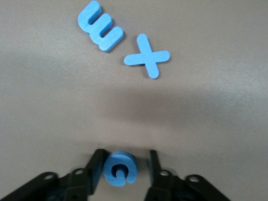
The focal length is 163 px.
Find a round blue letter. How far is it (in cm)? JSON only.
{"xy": [119, 168], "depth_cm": 15.0}
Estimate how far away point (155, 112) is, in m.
0.148
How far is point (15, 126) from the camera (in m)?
0.152
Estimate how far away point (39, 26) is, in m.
0.139
